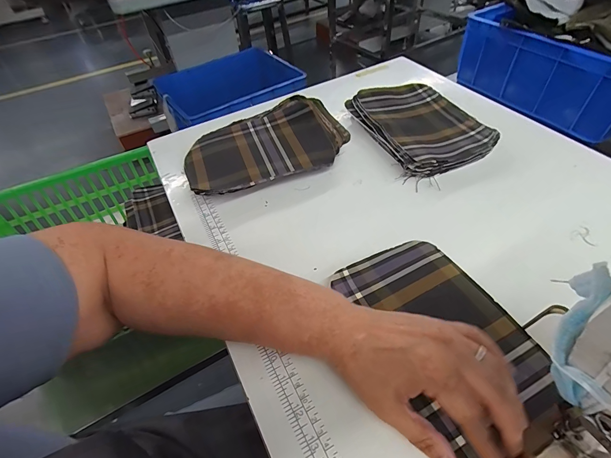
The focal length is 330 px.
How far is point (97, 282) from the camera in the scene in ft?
0.82

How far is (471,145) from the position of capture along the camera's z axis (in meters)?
0.44

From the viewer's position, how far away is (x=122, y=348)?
23.03 inches

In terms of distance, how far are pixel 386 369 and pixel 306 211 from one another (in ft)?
0.73

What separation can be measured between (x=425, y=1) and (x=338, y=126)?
247.9 cm

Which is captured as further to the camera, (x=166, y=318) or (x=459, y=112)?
(x=459, y=112)

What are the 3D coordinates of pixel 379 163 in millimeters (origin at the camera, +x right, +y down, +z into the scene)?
(103, -91, 456)

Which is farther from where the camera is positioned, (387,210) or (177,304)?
(387,210)

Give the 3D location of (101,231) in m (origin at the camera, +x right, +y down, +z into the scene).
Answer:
(-0.163, 0.002, 0.262)

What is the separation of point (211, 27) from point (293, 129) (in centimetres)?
150.0

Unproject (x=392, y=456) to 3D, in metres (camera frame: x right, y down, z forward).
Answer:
(0.063, 0.166, 0.238)

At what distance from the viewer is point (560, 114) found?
905mm

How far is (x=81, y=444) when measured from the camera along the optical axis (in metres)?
0.19

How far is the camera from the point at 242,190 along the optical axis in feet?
1.41

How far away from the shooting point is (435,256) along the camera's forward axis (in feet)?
1.14

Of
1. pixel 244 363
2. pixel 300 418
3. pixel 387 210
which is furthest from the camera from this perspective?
pixel 387 210

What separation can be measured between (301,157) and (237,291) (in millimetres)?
243

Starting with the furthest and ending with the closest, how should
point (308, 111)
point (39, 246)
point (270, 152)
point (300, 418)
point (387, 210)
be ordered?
point (308, 111) > point (270, 152) > point (387, 210) > point (300, 418) > point (39, 246)

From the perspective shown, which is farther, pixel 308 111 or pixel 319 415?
pixel 308 111

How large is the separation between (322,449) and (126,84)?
7.997ft

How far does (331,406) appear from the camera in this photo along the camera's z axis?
26.5 cm

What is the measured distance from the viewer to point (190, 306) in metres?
0.26

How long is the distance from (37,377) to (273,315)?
0.582ft
